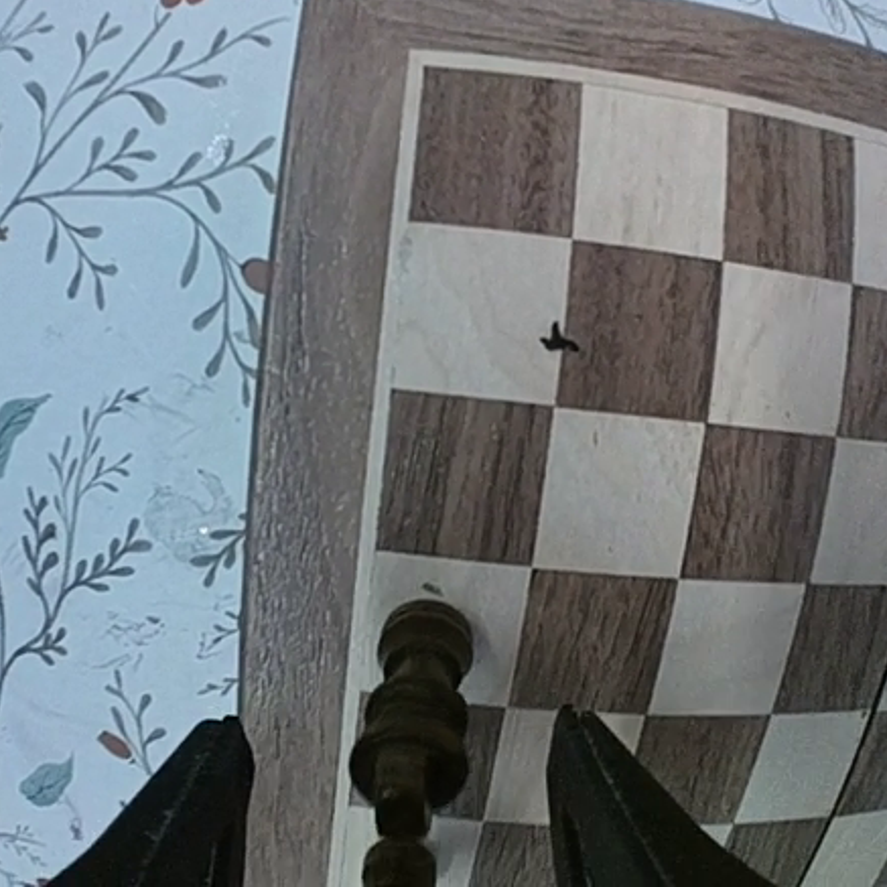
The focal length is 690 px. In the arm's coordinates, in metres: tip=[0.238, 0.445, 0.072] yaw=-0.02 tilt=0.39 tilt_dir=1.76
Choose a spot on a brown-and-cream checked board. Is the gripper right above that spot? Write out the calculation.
Brown-and-cream checked board: at (719, 526)
Going straight down, the gripper lands at: (395, 749)
Gap right in the image ≈ 0.061 m
Gap up in the image ≈ 0.024 m
Image right, in the arm's axes = (cos(yaw), sin(yaw)) = (cos(-0.02), sin(-0.02)) = (1.000, -0.020)
Image up, in the arm's axes = (-sin(yaw), cos(yaw)) = (0.020, 1.000)
Move = gap right × image right + gap up × image up = 0.061 × (1.000, -0.020) + 0.024 × (0.020, 1.000) = (0.061, 0.023) m
Goal = tip + move = (0.238, 0.445) + (0.061, 0.023) = (0.299, 0.468) m
Distance to move = √(0.061² + 0.023²) = 0.065 m
Lined up (within 0.02 m)? 0.065 ≥ 0.02, so no
